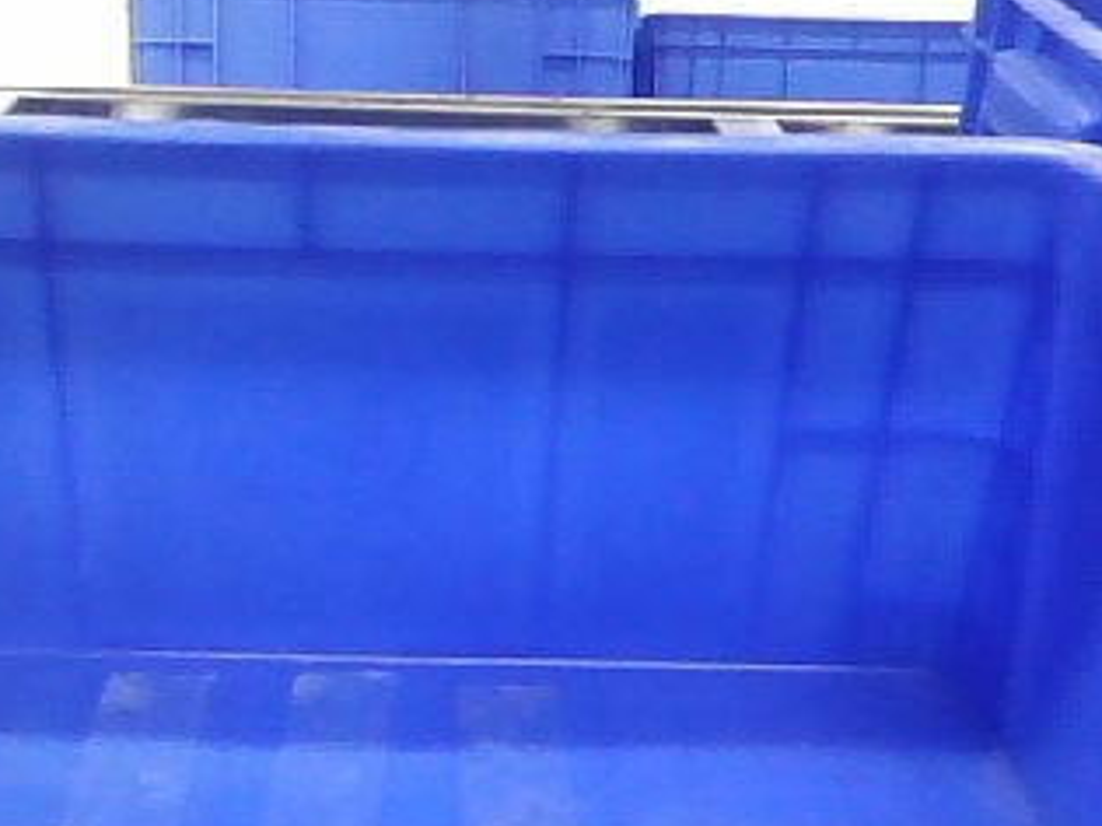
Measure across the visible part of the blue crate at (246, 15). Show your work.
True size ≈ 35.8 cm
Edge pixels: (132, 10), (632, 26)
Size in the image = √((632 − 132)² + (26 − 10)²) = 500 px
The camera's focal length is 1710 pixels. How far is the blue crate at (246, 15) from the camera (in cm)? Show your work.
Depth = focal length × true size / size in the image = 1710 × 35.8 / 500 = 122.4 cm
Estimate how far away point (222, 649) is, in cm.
49.8
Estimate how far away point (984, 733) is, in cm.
47.1
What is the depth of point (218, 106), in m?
0.998
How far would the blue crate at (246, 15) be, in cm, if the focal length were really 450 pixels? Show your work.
Depth = focal length × true size / size in the image = 450 × 35.8 / 500 = 32.2 cm
